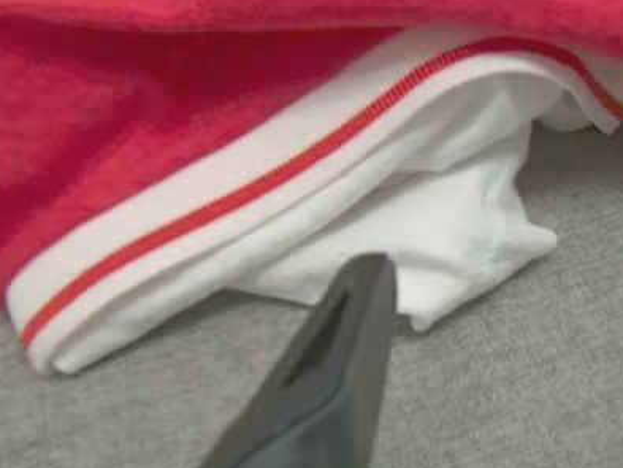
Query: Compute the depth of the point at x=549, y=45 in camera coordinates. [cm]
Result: 13.9 centimetres.
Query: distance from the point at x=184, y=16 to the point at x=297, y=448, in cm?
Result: 8.4 centimetres.
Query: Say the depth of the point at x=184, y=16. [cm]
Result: 14.0 centimetres.
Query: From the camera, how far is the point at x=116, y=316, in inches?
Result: 5.9 inches.
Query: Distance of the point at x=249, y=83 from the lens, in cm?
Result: 15.3 centimetres.
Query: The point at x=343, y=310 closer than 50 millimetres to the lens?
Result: No.
